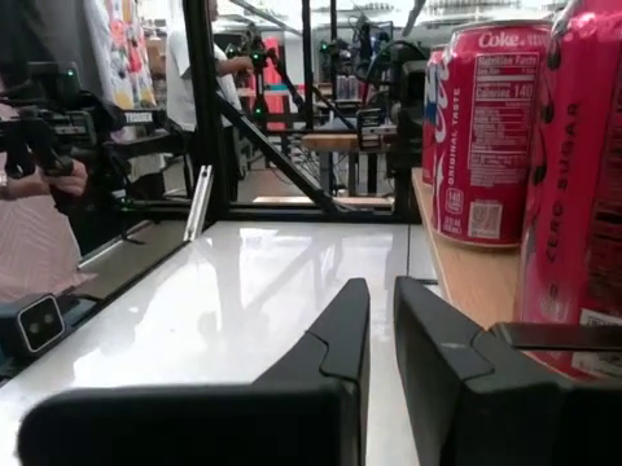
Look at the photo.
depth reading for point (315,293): 526mm
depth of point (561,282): 122mm
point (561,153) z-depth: 117mm
